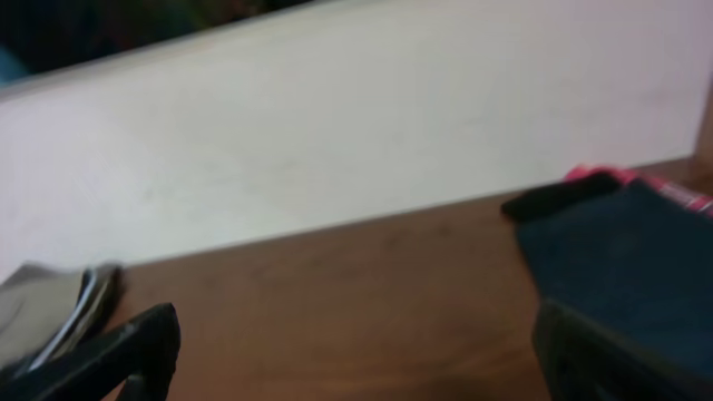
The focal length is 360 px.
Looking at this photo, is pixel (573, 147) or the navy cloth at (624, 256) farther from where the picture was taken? Between pixel (573, 147) and the navy cloth at (624, 256), the object deeper in the scene is pixel (573, 147).
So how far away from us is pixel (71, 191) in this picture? The z-distance from the camera to pixel (71, 191) is 640 millimetres.
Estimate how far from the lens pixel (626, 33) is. The camera sees pixel (626, 33) at a depth of 528 millimetres.
